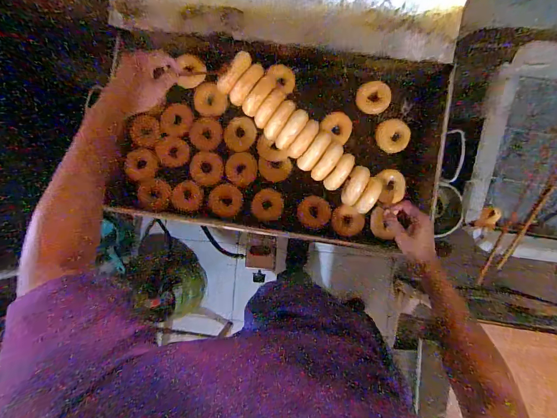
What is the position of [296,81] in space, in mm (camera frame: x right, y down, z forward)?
(49, -355, 852)

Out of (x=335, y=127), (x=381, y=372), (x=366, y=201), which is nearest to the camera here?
(x=366, y=201)

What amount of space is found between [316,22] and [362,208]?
1.574 feet

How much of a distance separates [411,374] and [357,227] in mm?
365

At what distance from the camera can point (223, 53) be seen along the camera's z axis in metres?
0.824

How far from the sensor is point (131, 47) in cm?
75.1

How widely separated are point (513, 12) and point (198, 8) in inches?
28.15

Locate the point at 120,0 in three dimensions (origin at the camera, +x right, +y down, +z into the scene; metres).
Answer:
(-0.354, -0.468, 0.685)

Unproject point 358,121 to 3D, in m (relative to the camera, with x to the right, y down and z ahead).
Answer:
(0.222, -0.242, 0.848)

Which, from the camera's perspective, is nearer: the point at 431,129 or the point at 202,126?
the point at 431,129

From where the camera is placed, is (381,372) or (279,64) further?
(279,64)

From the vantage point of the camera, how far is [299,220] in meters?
0.869

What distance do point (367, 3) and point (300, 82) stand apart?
9.39 inches

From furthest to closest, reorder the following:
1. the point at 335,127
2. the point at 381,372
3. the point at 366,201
the point at 335,127 → the point at 381,372 → the point at 366,201

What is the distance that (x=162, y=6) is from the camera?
0.727 meters

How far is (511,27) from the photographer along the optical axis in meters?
0.672

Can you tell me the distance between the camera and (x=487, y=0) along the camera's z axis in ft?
2.175

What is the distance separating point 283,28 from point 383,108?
333mm

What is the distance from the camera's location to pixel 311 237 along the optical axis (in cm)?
86.9

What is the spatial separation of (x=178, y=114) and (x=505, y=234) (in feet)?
2.915

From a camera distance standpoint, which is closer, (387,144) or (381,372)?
(381,372)

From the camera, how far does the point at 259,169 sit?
0.853 meters

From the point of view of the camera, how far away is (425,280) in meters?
0.750
